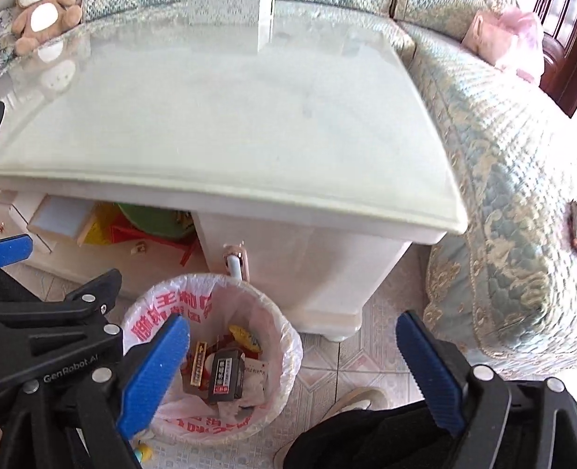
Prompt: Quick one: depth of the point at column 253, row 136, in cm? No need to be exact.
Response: 27 cm

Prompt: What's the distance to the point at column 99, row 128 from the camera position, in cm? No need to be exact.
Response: 27 cm

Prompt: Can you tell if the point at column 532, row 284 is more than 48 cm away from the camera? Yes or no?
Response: no

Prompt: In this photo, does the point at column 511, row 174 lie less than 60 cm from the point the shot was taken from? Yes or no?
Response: yes

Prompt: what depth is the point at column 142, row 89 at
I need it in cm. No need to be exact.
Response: 33 cm

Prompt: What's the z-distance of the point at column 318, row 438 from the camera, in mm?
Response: 340 mm

